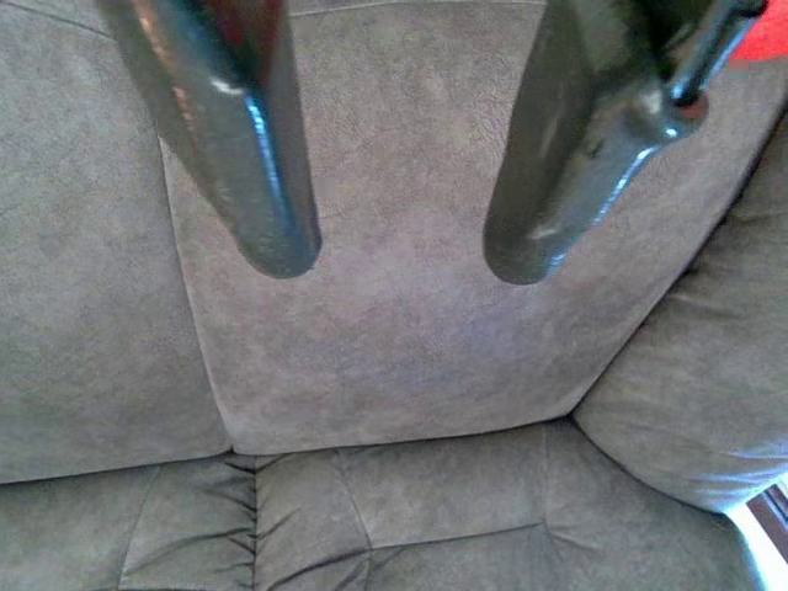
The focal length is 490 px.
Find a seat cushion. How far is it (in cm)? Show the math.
Location: (523, 510)
Edges: (257, 506), (685, 506)
Size in pixels = 685 - 257 = 428 px
Real size ~ 56.5 cm
Distance = focal length * real size / size in pixels = 490 * 56.5 / 428 = 64.7 cm
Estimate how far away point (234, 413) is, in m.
0.549
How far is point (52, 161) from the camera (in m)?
0.315
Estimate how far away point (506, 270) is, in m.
0.099
